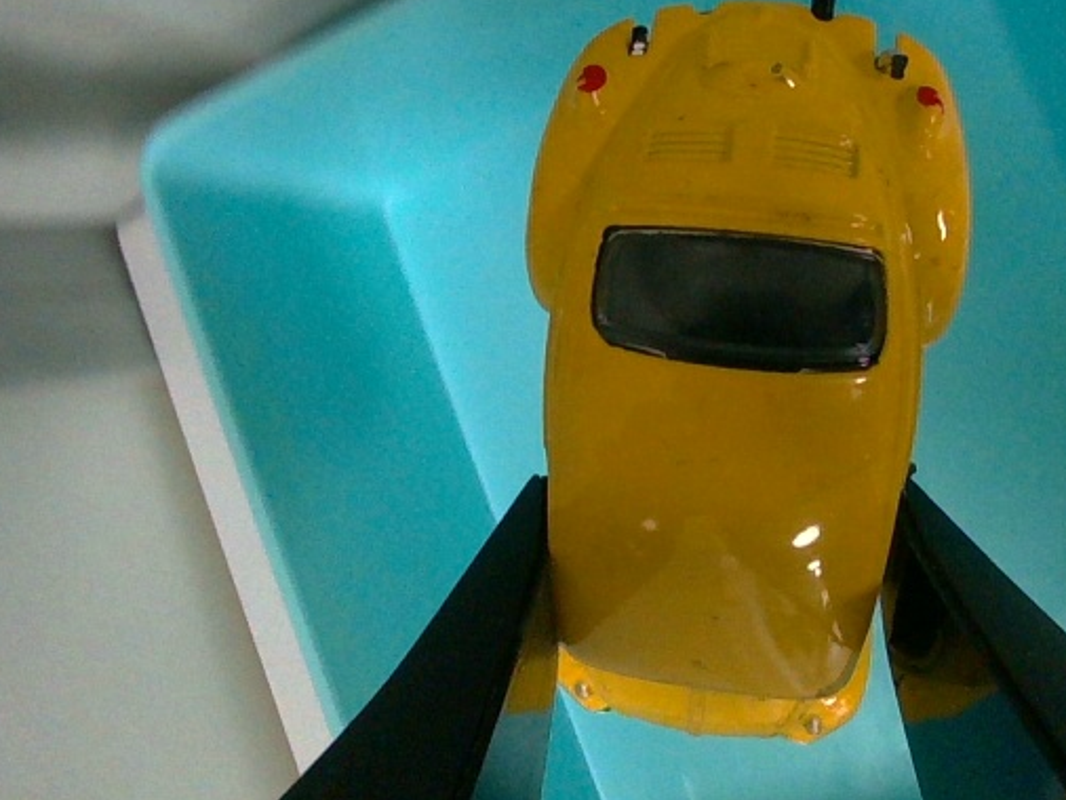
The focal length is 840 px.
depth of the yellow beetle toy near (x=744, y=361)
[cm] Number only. 7.4
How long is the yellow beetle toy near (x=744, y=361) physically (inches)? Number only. 3.0
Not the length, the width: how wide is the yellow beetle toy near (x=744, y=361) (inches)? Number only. 1.3
